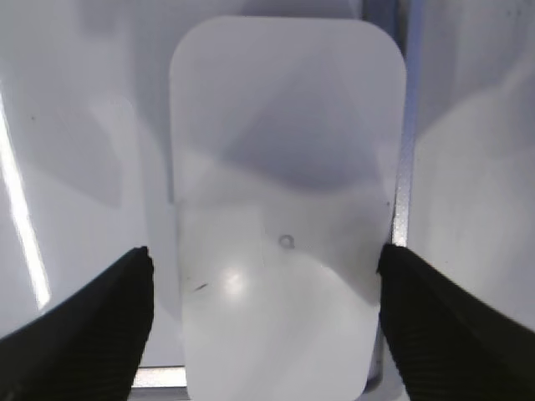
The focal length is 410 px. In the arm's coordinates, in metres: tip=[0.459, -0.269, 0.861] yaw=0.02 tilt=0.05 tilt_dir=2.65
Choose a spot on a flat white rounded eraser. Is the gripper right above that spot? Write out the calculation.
Flat white rounded eraser: pixel (285, 210)
Where the gripper would land: (265, 266)
Error right in the picture: about 0.005 m
Error up in the picture: about 0.018 m
Picture right, in the arm's axes = (cos(yaw), sin(yaw)) = (cos(0.02), sin(0.02)) = (1.000, 0.020)
Picture up, in the arm's axes = (-sin(yaw), cos(yaw)) = (-0.020, 1.000)
Move = error right * picture right + error up * picture up = 0.005 * (1.000, 0.020) + 0.018 * (-0.020, 1.000) = (0.005, 0.018) m
Goal = tip + move = (0.459, -0.269) + (0.005, 0.018) = (0.464, -0.251) m
Distance to move = sqrt(0.005^2 + 0.018^2) = 0.019 m
Lined up (within 0.02 m)? 0.019 < 0.02, so yes
